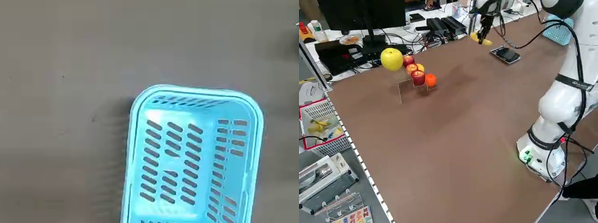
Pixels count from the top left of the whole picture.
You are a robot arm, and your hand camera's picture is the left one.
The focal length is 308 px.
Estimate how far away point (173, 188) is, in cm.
61.1
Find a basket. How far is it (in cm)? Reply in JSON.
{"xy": [193, 175], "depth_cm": 60.7}
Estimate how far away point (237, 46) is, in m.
0.594
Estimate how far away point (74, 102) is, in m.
0.601
